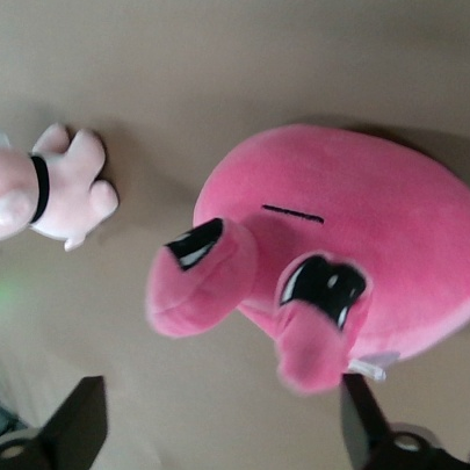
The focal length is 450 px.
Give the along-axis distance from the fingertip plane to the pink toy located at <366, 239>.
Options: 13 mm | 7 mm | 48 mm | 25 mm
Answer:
48 mm
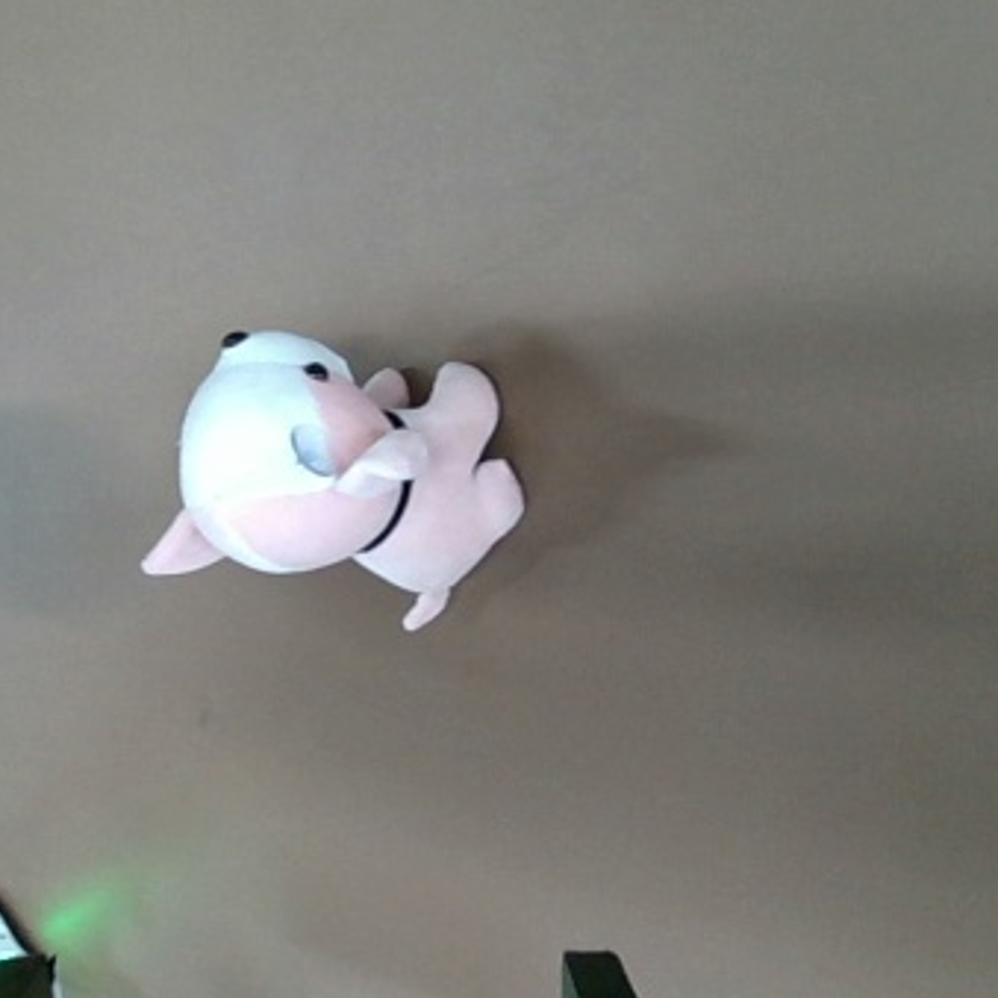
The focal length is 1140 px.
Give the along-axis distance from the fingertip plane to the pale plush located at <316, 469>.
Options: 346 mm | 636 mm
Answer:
346 mm
